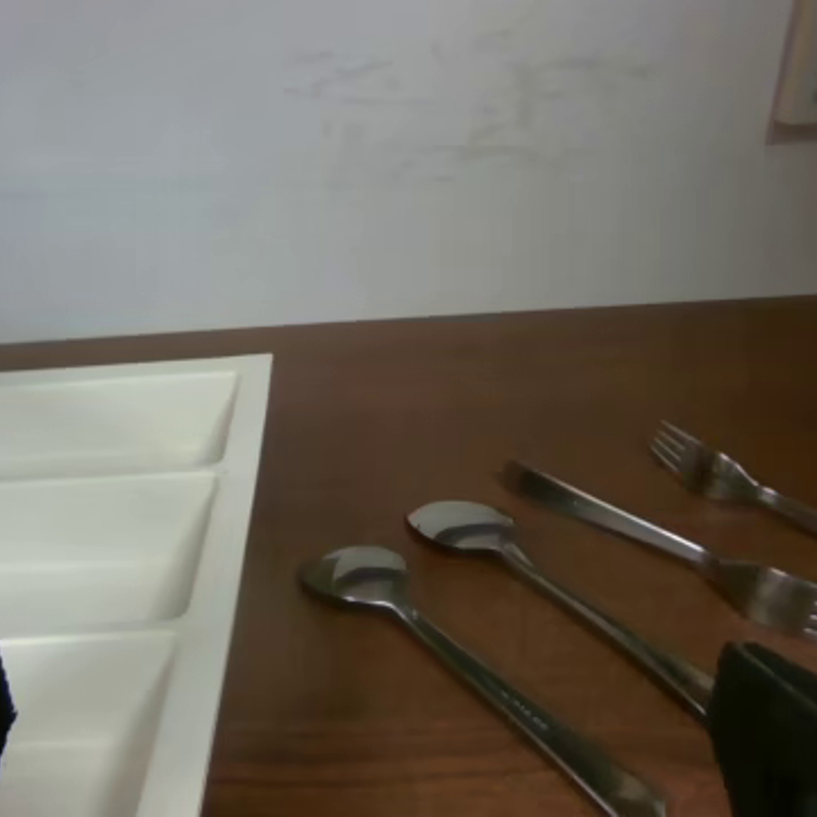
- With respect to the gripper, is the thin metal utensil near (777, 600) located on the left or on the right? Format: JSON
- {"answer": "right"}
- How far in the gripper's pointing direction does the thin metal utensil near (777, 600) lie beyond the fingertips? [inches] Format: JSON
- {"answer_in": 7.3}
